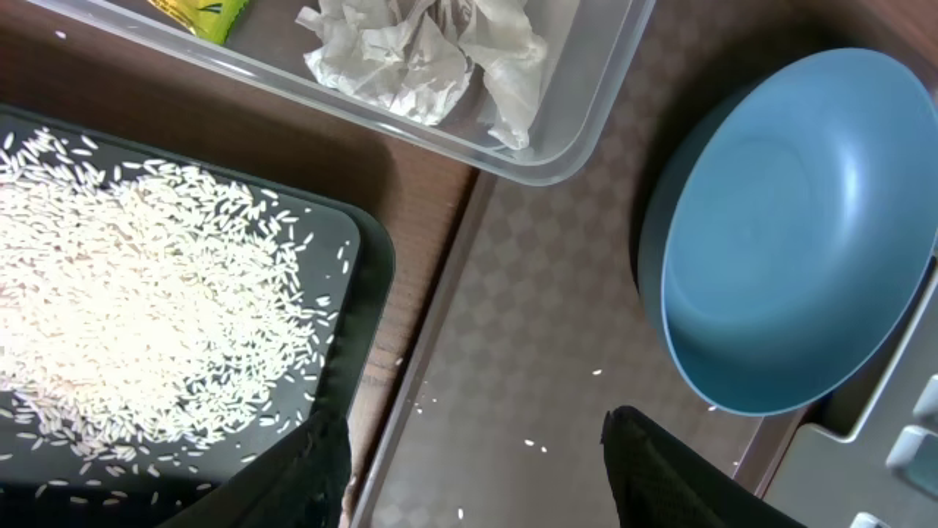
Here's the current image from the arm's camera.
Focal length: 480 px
**How much does the wrist need to advance for the fingertips to be even with the light-blue cup (inches)?**
About 8.6 inches

**Is the light-blue cup left or right of the robot hand?**
Right

